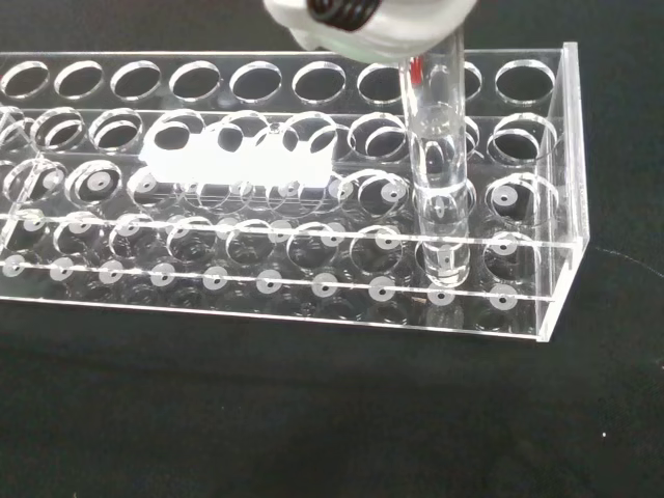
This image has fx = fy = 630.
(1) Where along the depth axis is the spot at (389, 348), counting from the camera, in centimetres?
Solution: 24.7 centimetres
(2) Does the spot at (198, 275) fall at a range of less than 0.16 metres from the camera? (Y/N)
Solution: N
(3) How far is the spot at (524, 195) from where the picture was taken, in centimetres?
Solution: 26.8 centimetres
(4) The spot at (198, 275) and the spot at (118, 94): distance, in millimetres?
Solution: 75 millimetres
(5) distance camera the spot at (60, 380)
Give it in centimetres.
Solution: 25.7 centimetres
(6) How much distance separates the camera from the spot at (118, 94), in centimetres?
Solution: 24.3 centimetres
